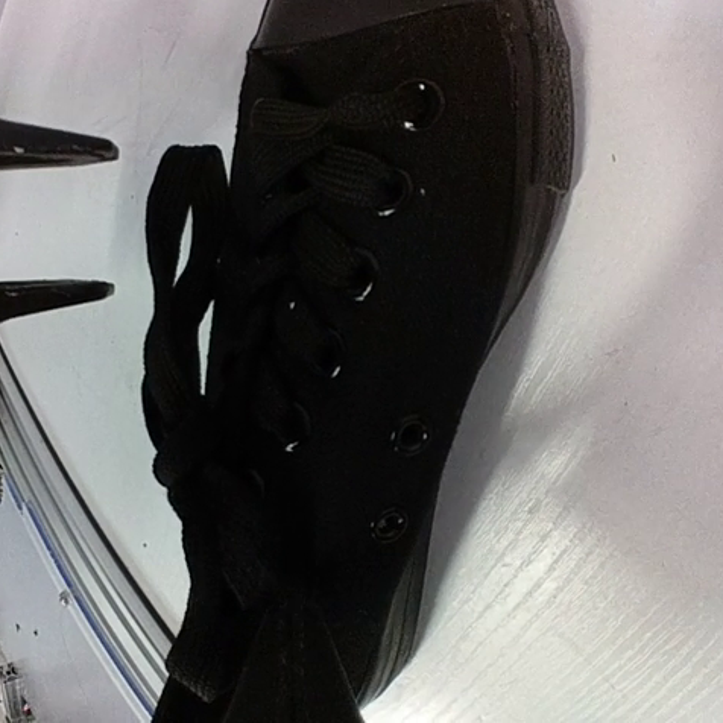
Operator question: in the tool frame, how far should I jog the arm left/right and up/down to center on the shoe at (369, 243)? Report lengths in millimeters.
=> Right by 11 mm, up by 65 mm
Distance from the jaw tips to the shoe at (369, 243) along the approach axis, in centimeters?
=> About 3.1 cm
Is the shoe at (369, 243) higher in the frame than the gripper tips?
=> Yes
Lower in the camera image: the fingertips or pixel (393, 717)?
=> Pixel (393, 717)
